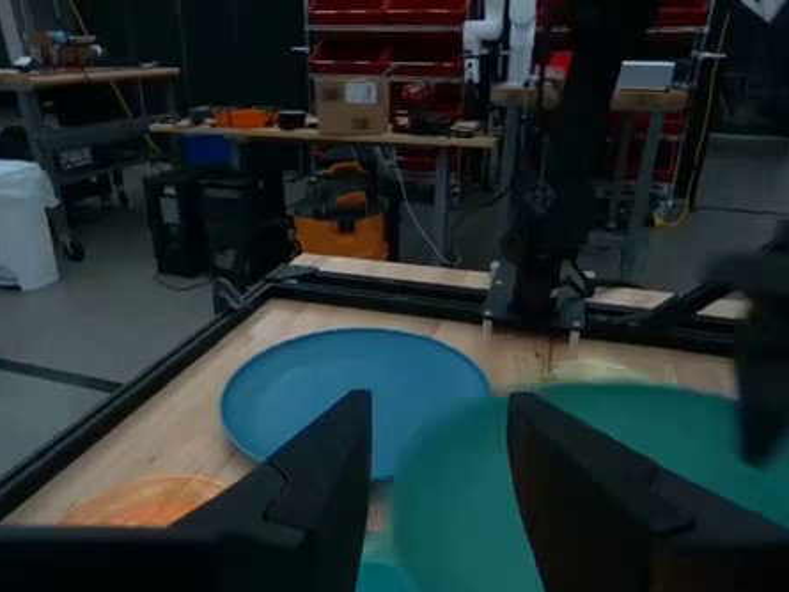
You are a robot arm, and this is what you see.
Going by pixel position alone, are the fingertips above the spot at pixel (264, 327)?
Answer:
no
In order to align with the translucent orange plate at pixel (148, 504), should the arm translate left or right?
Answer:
left
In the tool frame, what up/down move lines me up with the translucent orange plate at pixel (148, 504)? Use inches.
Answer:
down 9.2
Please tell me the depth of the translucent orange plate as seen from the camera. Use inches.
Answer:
17.9
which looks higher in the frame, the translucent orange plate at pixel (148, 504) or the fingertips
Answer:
the fingertips
